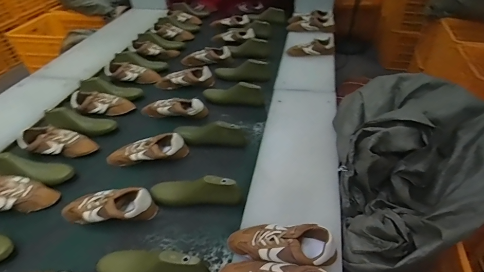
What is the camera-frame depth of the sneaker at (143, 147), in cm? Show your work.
Edge pixels: (106, 159), (188, 147)
Real span parallel to the image plane ≈ 26.4 cm
Apparent span = √((188 - 106)² + (159 - 147)²) = 83 px
Focal length ≈ 300 px
Distance = focal length · real span / apparent span = 300 · 26.4 / 83 = 95.4 cm
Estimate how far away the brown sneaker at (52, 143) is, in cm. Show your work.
Edge pixels: (17, 138), (99, 147)
Real span parallel to the image plane ≈ 27.1 cm
Apparent span = √((99 - 17)² + (147 - 138)²) = 82 px
Distance = focal length · real span / apparent span = 300 · 27.1 / 82 = 99.1 cm
